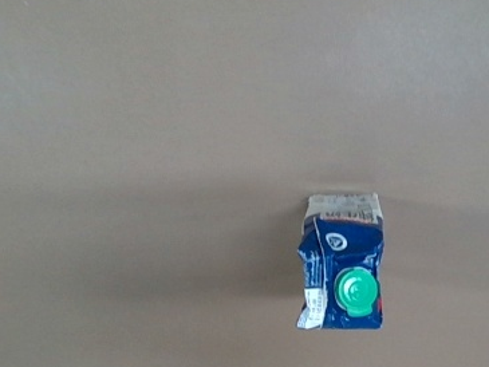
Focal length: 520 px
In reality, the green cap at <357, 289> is 0.032 meters wide.
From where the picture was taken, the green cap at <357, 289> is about 0.388 meters away.
